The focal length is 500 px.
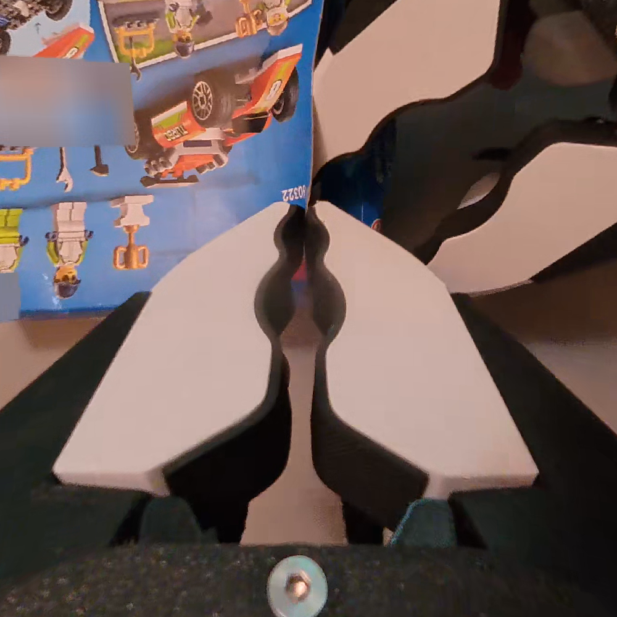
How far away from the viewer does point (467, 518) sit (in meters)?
0.063

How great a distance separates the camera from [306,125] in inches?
5.37

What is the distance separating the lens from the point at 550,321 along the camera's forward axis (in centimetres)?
20.2

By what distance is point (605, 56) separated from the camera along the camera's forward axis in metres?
0.117

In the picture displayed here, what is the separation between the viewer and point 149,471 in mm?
66

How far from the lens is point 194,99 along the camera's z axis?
0.480ft
